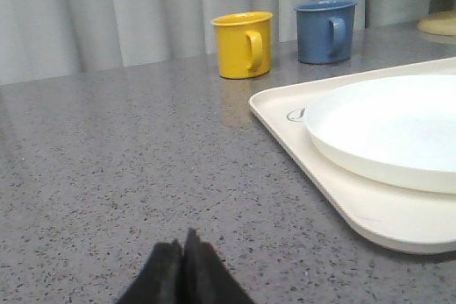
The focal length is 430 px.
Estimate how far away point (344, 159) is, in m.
0.281
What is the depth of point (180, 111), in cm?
45.6
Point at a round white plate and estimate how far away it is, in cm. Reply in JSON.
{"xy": [393, 130], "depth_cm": 34.1}
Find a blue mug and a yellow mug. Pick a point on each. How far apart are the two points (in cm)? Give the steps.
Blue mug: pixel (325, 20), depth ~ 51.8 cm
Yellow mug: pixel (241, 32), depth ~ 50.5 cm
Difference in the image plane ~ 10.4 cm
Depth difference = 51.8 - 50.5 = 1.3 cm
Distance = sqrt(difference in the image plane**2 + depth difference**2) = sqrt(10.4**2 + 1.3**2) = 10.5 cm
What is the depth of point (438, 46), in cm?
55.3
